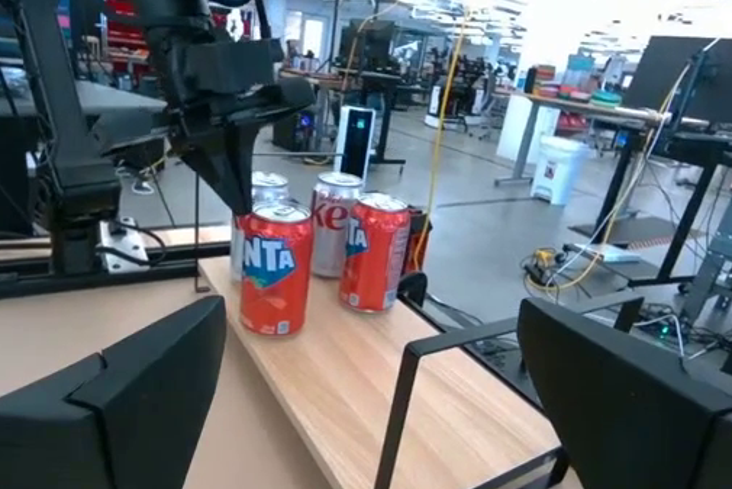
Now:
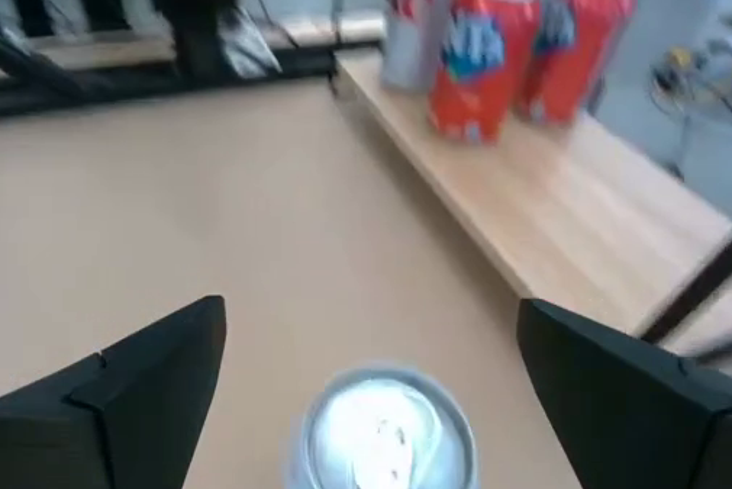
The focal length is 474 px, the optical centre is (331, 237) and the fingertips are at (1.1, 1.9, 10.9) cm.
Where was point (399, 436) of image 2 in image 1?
out of view
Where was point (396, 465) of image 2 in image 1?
out of view
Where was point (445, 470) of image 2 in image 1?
out of view
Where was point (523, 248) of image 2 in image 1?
[325, 418]
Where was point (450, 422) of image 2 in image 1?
out of view
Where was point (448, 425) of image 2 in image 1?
out of view
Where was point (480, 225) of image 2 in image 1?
[290, 402]
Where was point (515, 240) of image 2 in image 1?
[320, 411]
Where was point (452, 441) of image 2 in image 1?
out of view
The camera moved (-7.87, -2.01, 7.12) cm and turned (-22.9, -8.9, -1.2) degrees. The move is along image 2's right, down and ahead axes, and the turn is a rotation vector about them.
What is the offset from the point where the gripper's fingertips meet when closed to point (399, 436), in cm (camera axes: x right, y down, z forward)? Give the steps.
Match in image 1: out of view, so can't triangulate
Depth ≈ 14.8 cm
Right of the camera = (x − centre x) × depth / focal length = (399 − 331) × 14.8 / 474 = 2.1 cm
Down from the camera = (y − centre y) × depth / focal length = (436 − 237) × 14.8 / 474 = 6.2 cm
Offset = (right, down, depth) − fingertips = (2.1, 6.2, 14.8) − (1.1, 1.9, 10.9) = (1.0, 4.3, 3.9) cm
Between the fingers? no
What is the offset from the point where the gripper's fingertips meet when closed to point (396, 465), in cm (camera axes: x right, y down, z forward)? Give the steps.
Match in image 1: out of view, so can't triangulate
Depth ≈ 14.2 cm
Right of the camera = (x − centre x) × depth / focal length = (396 − 331) × 14.2 / 474 = 1.9 cm
Down from the camera = (y − centre y) × depth / focal length = (465 − 237) × 14.2 / 474 = 6.8 cm
Offset = (right, down, depth) − fingertips = (1.9, 6.8, 14.2) − (1.1, 1.9, 10.9) = (0.8, 4.9, 3.3) cm
Between the fingers? no
